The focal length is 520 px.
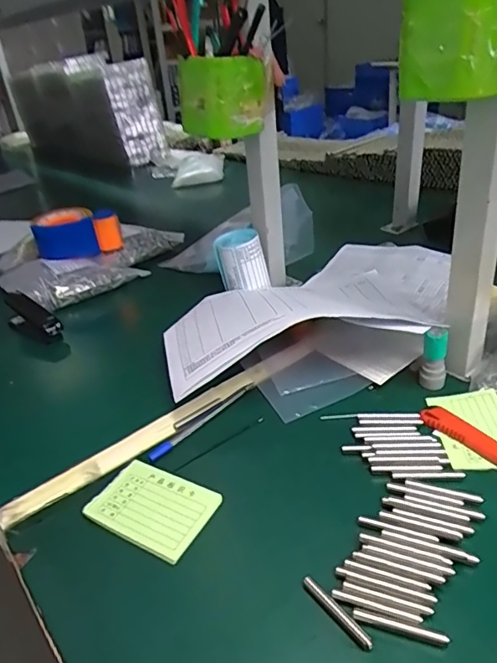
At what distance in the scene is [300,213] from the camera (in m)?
0.80

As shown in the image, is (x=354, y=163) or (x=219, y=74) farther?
(x=354, y=163)

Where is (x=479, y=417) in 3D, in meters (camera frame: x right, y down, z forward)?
(0.218, 0.081, 0.489)

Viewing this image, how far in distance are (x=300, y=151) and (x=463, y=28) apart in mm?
1265

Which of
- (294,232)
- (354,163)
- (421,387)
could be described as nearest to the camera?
(421,387)

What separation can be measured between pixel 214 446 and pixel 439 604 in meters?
0.23

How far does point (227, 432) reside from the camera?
0.51m

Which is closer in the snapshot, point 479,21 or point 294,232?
point 479,21

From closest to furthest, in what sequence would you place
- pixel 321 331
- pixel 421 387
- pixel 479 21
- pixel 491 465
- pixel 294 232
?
1. pixel 479 21
2. pixel 491 465
3. pixel 421 387
4. pixel 321 331
5. pixel 294 232

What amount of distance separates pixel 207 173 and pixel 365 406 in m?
1.09

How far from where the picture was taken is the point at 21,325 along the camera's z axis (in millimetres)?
783

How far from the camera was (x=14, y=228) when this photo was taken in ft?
3.78

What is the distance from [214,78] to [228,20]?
0.07 metres

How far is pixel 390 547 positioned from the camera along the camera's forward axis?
374 mm

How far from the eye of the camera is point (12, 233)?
1.17 m

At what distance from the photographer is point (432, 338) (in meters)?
0.50

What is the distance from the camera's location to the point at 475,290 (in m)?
0.49

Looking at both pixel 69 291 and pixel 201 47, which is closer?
pixel 201 47

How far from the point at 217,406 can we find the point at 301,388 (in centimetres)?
9.1

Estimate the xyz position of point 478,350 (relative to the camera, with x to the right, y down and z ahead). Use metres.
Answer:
(0.238, 0.020, 0.537)

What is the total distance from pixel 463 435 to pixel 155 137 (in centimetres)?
164.9

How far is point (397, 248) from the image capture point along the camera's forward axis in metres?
0.78

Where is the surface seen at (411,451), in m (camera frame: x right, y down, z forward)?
(0.143, 0.106, 0.455)
